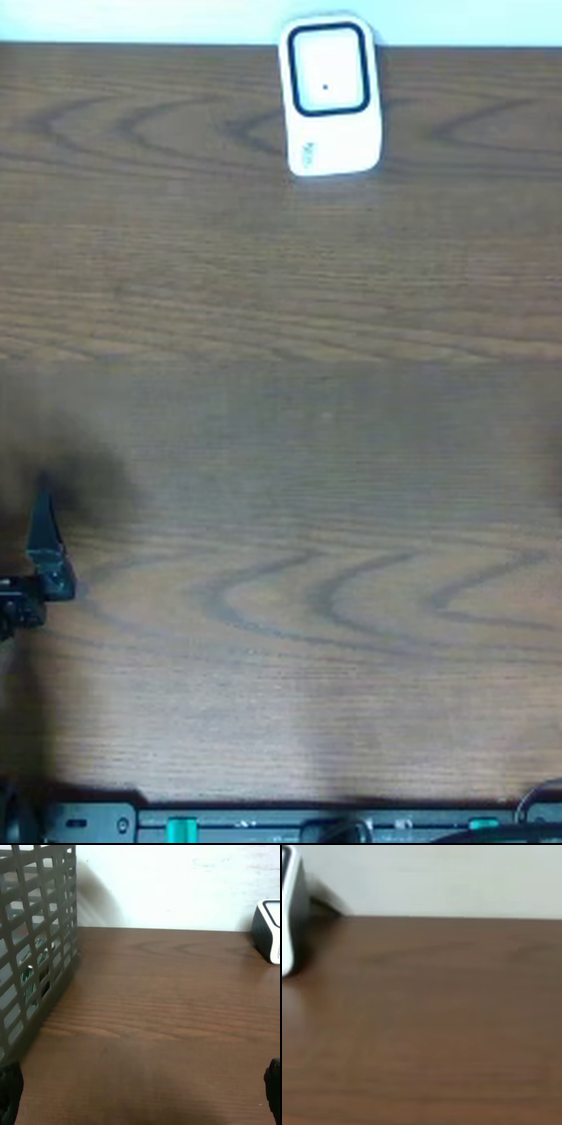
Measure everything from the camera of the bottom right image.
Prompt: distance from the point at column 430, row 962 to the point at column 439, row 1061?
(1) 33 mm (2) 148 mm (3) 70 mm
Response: (2)

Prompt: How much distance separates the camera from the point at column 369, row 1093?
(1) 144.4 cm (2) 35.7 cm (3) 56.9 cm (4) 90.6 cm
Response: (2)

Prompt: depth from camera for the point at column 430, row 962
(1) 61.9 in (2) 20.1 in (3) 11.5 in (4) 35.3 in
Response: (2)

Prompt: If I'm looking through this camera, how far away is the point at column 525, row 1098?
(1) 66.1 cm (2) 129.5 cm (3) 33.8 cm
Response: (3)

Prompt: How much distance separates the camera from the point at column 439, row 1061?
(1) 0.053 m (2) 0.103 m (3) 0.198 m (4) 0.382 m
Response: (4)

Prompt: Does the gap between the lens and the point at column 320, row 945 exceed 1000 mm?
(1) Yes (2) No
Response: (2)

